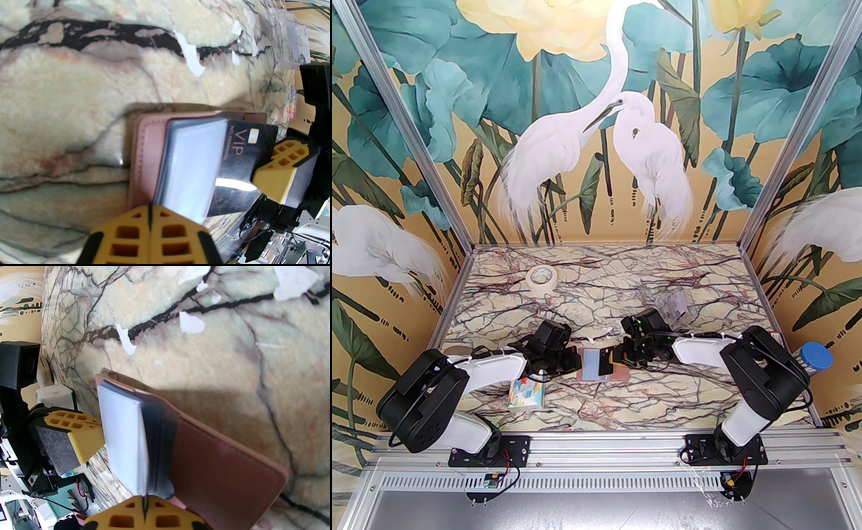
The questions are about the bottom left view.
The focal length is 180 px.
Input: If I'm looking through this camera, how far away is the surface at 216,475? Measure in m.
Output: approx. 0.081 m
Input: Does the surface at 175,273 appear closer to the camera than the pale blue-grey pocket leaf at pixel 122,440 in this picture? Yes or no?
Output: yes
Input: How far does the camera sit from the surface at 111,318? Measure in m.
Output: approx. 0.129 m
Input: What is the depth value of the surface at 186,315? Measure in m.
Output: approx. 0.081 m
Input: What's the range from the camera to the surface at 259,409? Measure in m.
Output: approx. 0.066 m
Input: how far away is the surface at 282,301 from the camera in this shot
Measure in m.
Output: approx. 0.048 m
